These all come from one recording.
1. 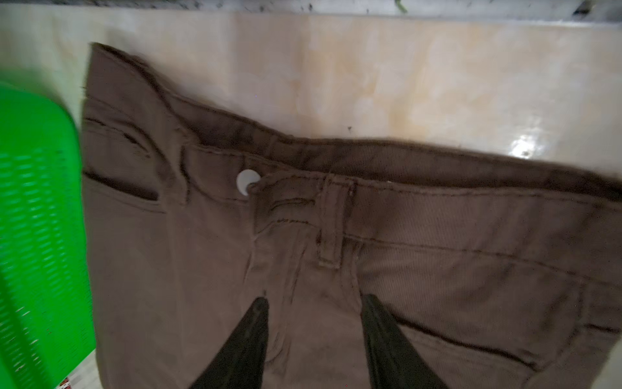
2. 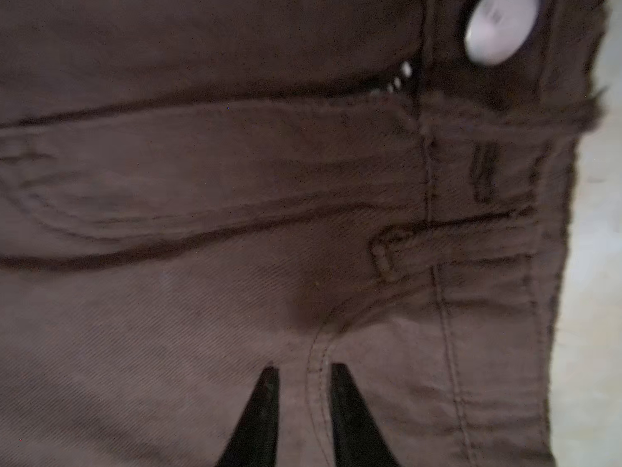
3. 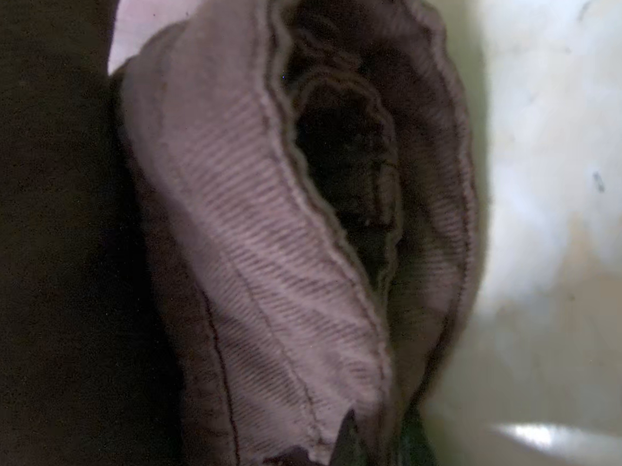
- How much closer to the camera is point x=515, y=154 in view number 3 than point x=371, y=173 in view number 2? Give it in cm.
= 3.9
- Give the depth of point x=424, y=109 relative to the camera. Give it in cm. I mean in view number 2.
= 9.4
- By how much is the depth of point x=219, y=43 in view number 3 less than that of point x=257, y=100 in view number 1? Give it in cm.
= 8.1
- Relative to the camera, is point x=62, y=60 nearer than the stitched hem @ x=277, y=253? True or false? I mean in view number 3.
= False
